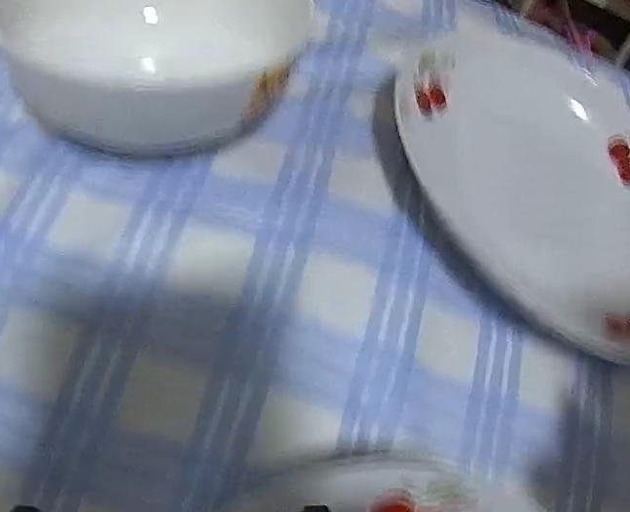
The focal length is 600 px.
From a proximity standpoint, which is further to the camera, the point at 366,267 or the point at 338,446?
the point at 366,267

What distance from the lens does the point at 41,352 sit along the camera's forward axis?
197 mm

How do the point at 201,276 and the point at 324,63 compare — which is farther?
the point at 324,63

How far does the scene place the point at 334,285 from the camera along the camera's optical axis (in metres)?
0.233

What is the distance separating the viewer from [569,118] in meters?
0.326

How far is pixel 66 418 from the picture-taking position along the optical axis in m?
0.188

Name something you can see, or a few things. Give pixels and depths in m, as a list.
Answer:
- blue-checked tablecloth [160,336]: 0.211 m

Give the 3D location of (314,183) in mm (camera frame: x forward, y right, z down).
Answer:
(258, 0, -31)

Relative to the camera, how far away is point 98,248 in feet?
0.729

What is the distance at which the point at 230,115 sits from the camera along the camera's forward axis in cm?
22.2

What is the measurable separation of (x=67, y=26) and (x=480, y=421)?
24.8cm

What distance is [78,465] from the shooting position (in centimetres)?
18.2

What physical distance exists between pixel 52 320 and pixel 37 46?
0.127 meters

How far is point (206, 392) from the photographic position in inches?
8.05

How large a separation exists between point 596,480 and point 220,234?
0.188 meters

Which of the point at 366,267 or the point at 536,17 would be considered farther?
the point at 536,17

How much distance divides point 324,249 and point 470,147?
10.6 cm

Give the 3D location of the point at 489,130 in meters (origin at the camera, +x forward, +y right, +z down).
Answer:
(0.304, 0.094, -0.068)
